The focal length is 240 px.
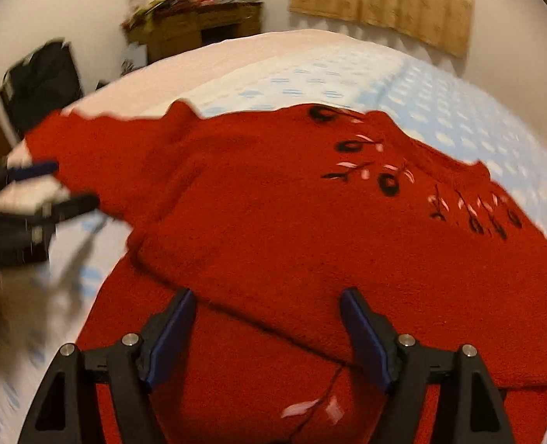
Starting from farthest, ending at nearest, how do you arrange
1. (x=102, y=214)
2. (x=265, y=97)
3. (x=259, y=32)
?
1. (x=259, y=32)
2. (x=265, y=97)
3. (x=102, y=214)

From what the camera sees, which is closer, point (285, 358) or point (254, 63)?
point (285, 358)

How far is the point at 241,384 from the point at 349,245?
0.286ft

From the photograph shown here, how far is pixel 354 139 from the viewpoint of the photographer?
18.9 cm

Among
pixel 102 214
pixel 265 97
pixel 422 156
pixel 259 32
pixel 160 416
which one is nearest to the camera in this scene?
pixel 160 416

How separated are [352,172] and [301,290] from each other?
0.097 m

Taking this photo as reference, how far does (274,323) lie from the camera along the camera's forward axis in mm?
97

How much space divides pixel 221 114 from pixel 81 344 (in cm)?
23.7

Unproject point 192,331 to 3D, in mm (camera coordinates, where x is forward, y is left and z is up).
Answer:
(99, 38, -51)

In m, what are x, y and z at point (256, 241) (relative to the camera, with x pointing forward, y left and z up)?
(0.123, 0.009, -0.010)

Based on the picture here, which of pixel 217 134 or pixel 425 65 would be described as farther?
pixel 425 65

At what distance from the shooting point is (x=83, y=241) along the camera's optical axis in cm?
12.7

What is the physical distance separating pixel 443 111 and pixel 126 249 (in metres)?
0.470

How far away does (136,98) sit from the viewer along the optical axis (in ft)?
0.922

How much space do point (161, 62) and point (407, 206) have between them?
0.597m

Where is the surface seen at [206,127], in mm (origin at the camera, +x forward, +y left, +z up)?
(205, 63, 90)

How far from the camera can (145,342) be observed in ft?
0.214

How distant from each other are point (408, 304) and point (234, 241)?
96mm

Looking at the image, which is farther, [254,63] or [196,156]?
[254,63]

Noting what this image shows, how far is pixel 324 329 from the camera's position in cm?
9.5

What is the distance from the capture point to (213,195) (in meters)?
0.144

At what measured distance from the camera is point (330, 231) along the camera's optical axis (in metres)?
0.128

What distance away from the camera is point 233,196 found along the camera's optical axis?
143 mm
